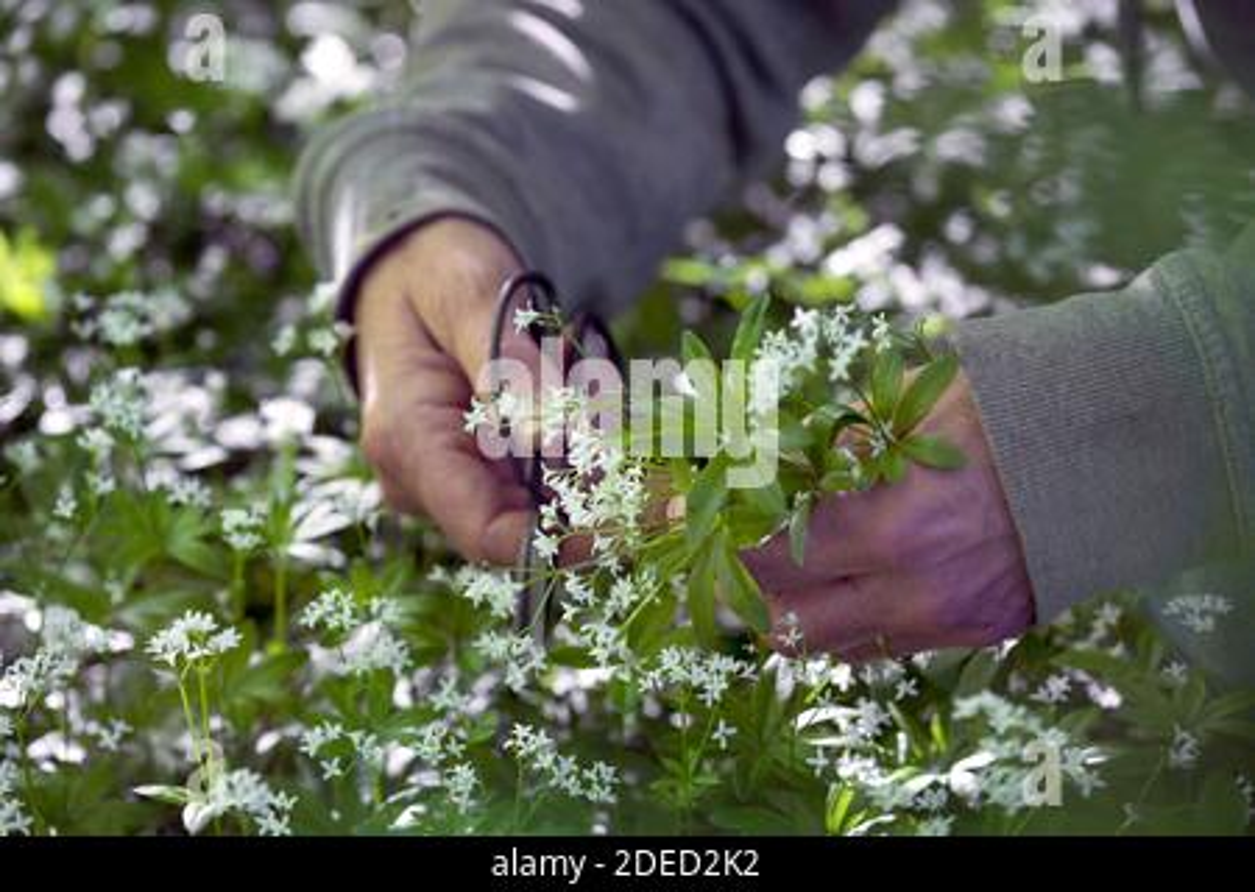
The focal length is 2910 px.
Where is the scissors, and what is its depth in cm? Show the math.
Position in the image: (534, 464)
Edge pixels: (536, 642), (548, 277)
Size in the image = sqrt((548 - 536)^2 + (642 - 277)^2) = 365 px
Real size: about 13.3 cm
Depth = focal length * real size / size in the image = 2910 * 13.3 / 365 = 106.0 cm
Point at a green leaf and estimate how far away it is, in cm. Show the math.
Position in the image: (704, 597)
Edge pixels: (704, 547), (706, 645)
Size in the image = sqrt((706 - 704)^2 + (645 - 547)^2) = 98 px
Real size: about 3.1 cm
Depth = focal length * real size / size in the image = 2910 * 3.1 / 98 = 92.1 cm
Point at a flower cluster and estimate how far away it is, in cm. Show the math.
Position in the image: (561, 767)
Edge pixels: (508, 737), (612, 795)
Size in the image = sqrt((612 - 508)^2 + (795 - 737)^2) = 119 px
Real size: about 4.0 cm
Depth = focal length * real size / size in the image = 2910 * 4.0 / 119 = 97.8 cm
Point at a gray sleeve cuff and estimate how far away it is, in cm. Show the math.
Position in the image: (1103, 436)
Edge pixels: (1080, 296), (1125, 586)
Size in the image = sqrt((1125 - 1080)^2 + (586 - 296)^2) = 293 px
Real size: about 9.3 cm
Depth = focal length * real size / size in the image = 2910 * 9.3 / 293 = 92.4 cm
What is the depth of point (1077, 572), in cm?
93.0
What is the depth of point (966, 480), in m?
0.921
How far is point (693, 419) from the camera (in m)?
0.903
